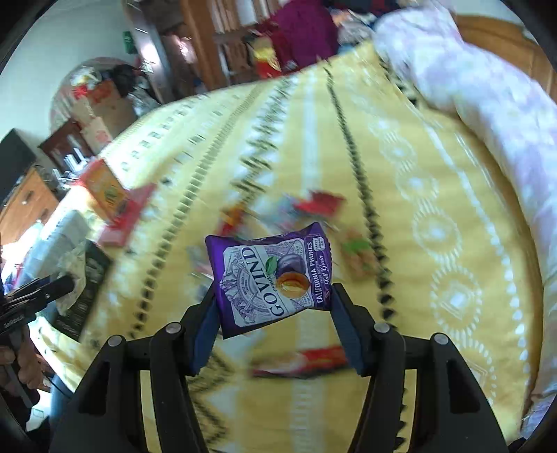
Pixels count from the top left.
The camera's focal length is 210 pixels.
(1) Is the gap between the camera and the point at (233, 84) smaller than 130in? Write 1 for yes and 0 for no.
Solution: 1
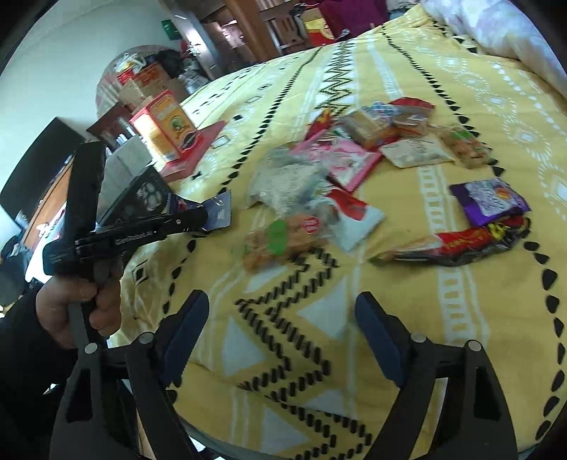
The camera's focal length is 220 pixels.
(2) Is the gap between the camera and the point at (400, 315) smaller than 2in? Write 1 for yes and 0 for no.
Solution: 0
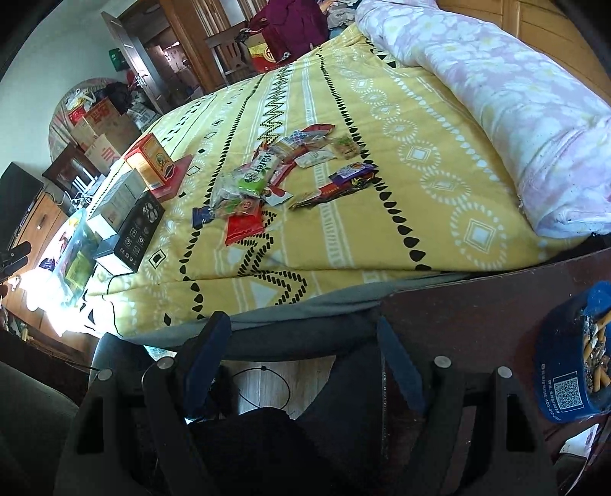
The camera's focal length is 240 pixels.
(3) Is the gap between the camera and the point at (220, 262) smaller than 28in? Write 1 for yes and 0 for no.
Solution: 1
